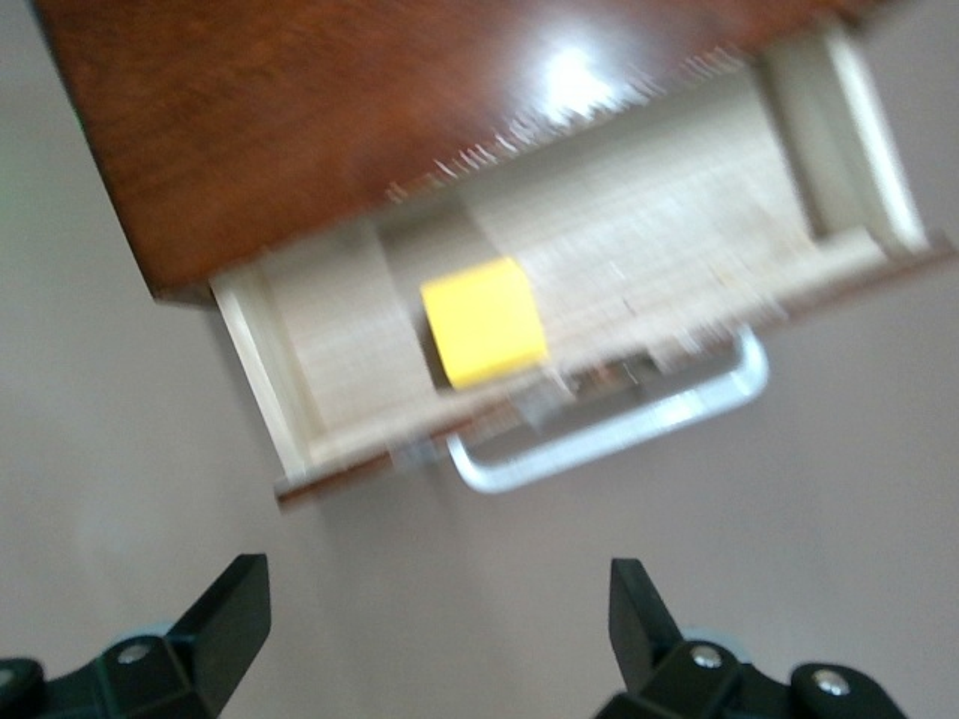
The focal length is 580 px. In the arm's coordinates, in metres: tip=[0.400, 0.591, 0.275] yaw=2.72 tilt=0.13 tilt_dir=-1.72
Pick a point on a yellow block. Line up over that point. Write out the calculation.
Yellow block: pixel (481, 307)
Where the gripper would land: (470, 477)
Offset right in the picture ≈ 0.008 m
Offset up in the picture ≈ 0.087 m
Picture right, in the arm's axes = (cos(yaw), sin(yaw)) = (cos(2.72), sin(2.72)) = (-0.912, 0.409)
Picture up, in the arm's axes = (-sin(yaw), cos(yaw)) = (-0.409, -0.912)
Move = offset right × picture right + offset up × picture up = 0.008 × (-0.912, 0.409) + 0.087 × (-0.409, -0.912) = (-0.043, -0.076) m
Goal = tip + move = (0.400, 0.591) + (-0.043, -0.076) = (0.357, 0.515) m
Distance to move = √((-0.043)² + (-0.076)²) = 0.087 m
Already lined up (within 0.02 m)? 0.087 ≥ 0.02, so no
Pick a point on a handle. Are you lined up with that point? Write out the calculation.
Handle: pixel (730, 390)
Where the gripper would land: (470, 477)
Offset right in the picture ≈ 0.134 m
Offset up in the picture ≈ 0.045 m
Picture right, in the arm's axes = (cos(yaw), sin(yaw)) = (cos(2.72), sin(2.72)) = (-0.912, 0.409)
Picture up, in the arm's axes = (-sin(yaw), cos(yaw)) = (-0.409, -0.912)
Move = offset right × picture right + offset up × picture up = 0.134 × (-0.912, 0.409) + 0.045 × (-0.409, -0.912) = (-0.141, 0.014) m
Goal = tip + move = (0.400, 0.591) + (-0.141, 0.014) = (0.259, 0.605) m
Distance to move = √((-0.141)² + 0.014²) = 0.142 m
Lined up (within 0.02 m)? 0.142 ≥ 0.02, so no
